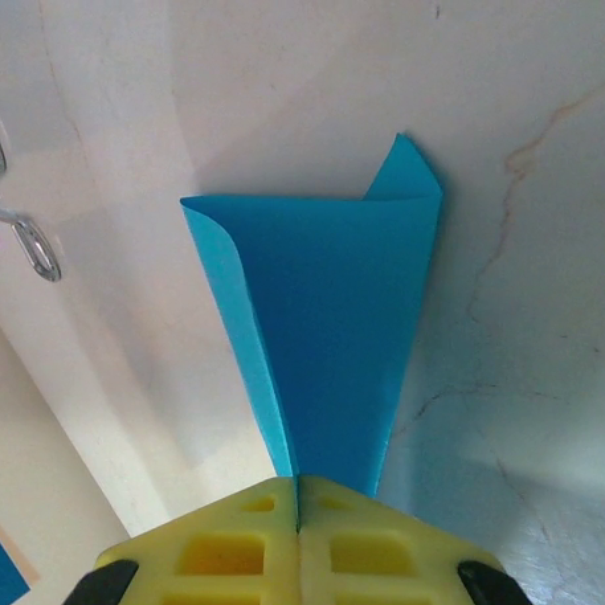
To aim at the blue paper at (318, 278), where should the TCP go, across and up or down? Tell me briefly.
0.3 centimetres right and 3.8 centimetres up, then it's aligned.
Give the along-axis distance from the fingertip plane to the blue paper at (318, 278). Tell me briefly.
1.5 centimetres from the fingertips.
